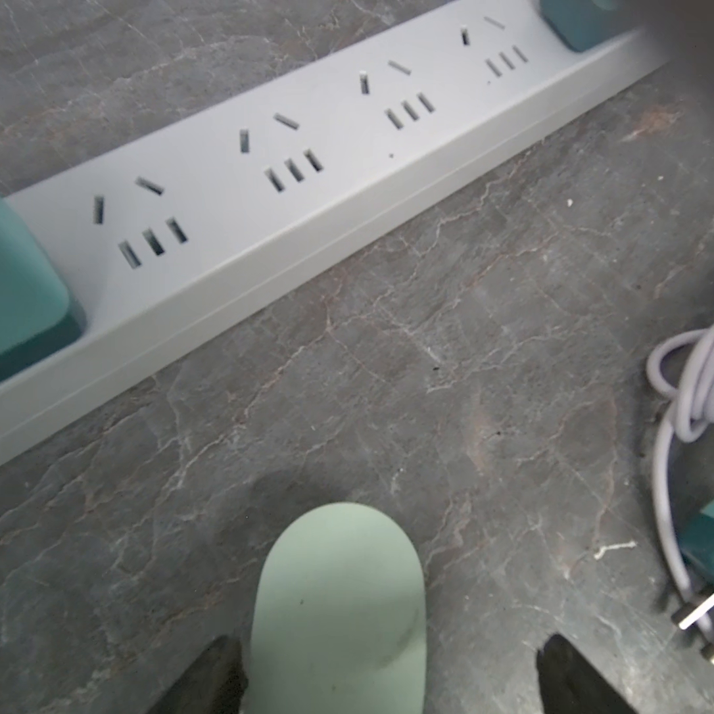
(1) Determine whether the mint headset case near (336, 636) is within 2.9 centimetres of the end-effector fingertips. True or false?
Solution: true
